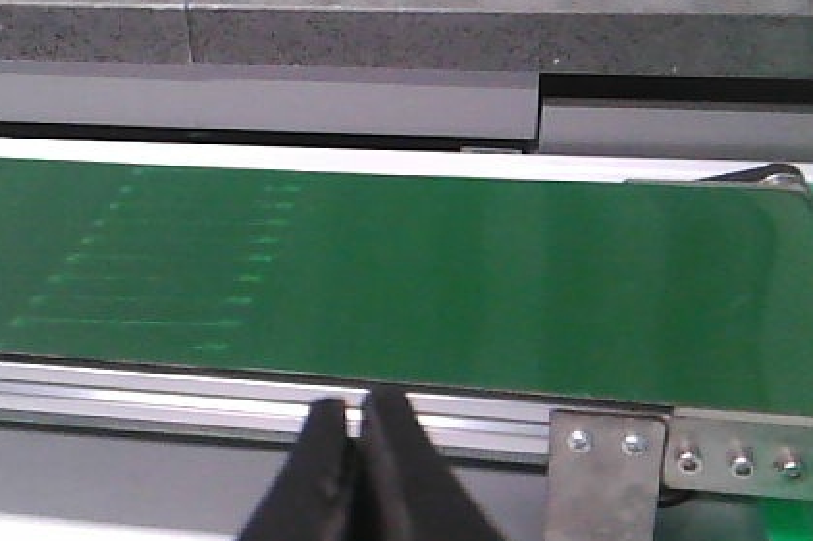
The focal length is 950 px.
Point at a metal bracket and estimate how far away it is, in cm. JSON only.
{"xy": [607, 457], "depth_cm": 29.3}
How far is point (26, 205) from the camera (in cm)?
41.8
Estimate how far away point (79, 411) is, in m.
0.323
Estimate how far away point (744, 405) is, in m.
0.287
